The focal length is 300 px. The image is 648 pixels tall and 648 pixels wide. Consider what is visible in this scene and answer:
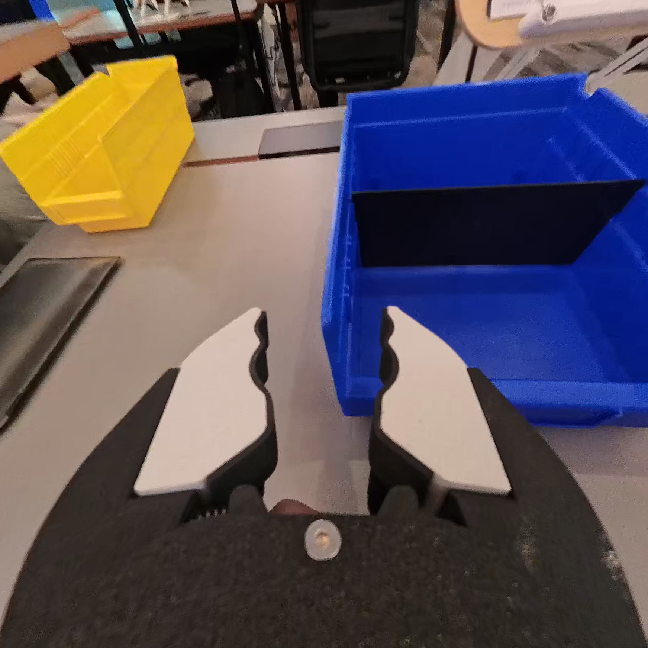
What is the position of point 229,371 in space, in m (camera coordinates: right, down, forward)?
(-0.028, 0.015, 0.090)

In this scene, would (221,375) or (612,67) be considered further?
(612,67)

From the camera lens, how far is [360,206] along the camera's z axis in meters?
0.232

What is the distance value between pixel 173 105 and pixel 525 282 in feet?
1.708

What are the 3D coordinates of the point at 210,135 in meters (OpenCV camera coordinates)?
(-0.196, -0.327, 0.537)

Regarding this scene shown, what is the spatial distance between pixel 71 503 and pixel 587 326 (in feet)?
1.003

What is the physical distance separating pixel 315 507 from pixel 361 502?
27 millimetres

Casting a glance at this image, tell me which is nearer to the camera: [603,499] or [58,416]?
[603,499]

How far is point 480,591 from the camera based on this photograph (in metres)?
0.042

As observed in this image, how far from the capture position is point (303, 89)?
2759 millimetres

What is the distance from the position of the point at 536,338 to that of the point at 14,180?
2.958 ft

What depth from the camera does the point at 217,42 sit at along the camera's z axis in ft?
6.132

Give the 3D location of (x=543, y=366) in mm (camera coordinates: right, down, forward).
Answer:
(159, 31, 213)

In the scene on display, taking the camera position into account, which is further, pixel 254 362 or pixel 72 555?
pixel 254 362

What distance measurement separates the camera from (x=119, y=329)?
0.919 feet

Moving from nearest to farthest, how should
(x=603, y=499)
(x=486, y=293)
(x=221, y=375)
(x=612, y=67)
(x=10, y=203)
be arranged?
(x=221, y=375), (x=603, y=499), (x=486, y=293), (x=612, y=67), (x=10, y=203)

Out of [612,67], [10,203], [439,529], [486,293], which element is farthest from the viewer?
[10,203]

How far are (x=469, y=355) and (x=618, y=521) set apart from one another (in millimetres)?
118

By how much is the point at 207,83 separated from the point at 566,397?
4.096 metres

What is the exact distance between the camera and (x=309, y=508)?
6.89 inches

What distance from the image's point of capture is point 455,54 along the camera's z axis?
1.829 m

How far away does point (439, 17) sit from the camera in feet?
12.570

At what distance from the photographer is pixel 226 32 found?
5.950 feet
